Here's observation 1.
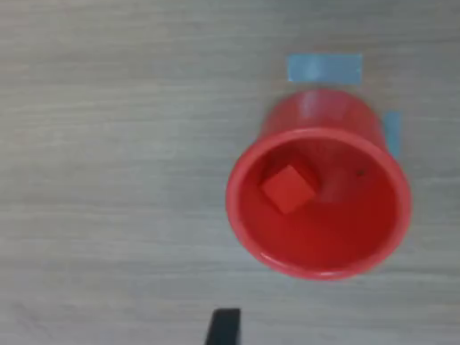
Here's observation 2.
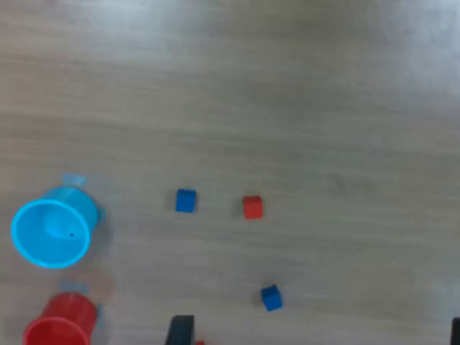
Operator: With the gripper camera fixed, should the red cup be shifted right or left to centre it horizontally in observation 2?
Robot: right
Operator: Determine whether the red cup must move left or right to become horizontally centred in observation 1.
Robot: left
